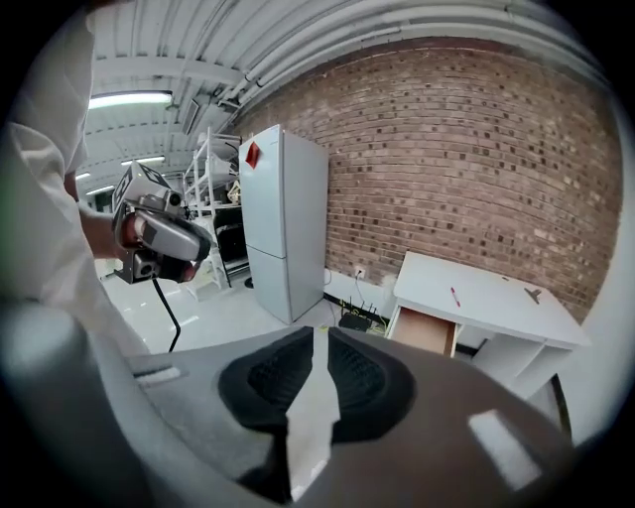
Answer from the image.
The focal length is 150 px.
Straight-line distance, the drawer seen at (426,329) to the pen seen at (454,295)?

23.1 centimetres.

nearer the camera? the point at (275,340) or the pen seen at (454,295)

The point at (275,340).

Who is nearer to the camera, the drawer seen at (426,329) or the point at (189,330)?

The drawer seen at (426,329).

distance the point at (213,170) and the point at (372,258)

215.1 centimetres.

